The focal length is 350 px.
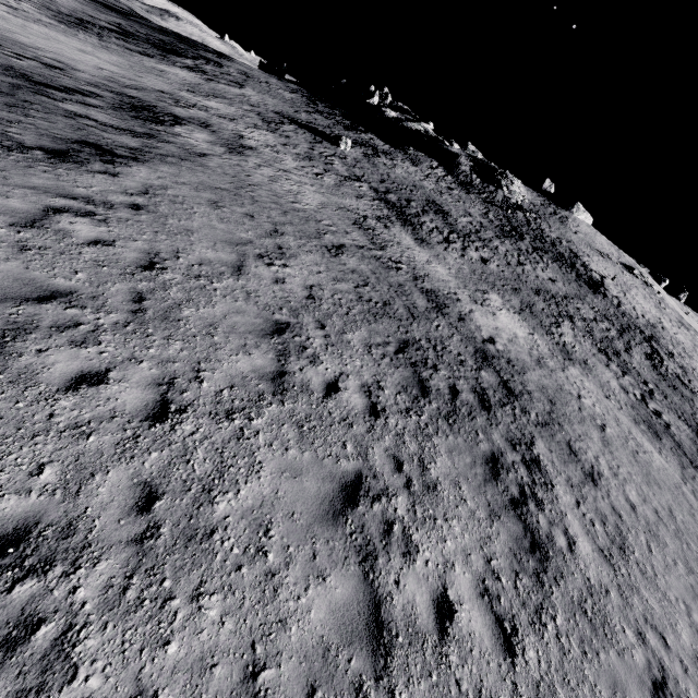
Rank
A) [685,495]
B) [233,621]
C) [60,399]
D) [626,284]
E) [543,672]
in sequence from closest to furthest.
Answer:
1. [233,621]
2. [60,399]
3. [543,672]
4. [685,495]
5. [626,284]

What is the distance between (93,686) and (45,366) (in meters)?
3.71

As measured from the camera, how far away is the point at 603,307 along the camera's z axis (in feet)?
97.3

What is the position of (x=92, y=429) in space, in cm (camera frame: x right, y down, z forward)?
(-321, 100, 436)

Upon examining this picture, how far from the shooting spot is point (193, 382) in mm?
5699

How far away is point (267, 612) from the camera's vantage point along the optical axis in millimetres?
3744

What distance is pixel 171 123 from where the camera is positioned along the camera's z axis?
17375mm

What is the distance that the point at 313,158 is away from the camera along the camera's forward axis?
2689cm

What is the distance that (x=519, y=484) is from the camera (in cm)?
788

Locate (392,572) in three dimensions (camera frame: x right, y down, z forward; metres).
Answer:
(0.59, 3.06, 4.79)

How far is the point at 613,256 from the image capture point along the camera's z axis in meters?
48.8

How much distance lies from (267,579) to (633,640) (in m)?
6.64

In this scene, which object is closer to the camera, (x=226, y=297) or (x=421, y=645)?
(x=421, y=645)

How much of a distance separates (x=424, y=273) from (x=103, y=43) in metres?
28.9

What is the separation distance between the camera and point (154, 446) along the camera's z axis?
180 inches

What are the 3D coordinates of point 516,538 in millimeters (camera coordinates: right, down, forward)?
(3159, 3571, 6586)

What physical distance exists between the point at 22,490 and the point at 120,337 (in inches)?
108

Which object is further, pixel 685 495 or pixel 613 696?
pixel 685 495

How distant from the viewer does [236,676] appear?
3.24m

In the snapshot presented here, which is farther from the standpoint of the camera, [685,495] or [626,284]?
[626,284]

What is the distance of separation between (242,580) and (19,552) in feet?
6.82

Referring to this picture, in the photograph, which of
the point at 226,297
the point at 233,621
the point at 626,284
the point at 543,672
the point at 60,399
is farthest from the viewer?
the point at 626,284

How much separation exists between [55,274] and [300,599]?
6.55 meters
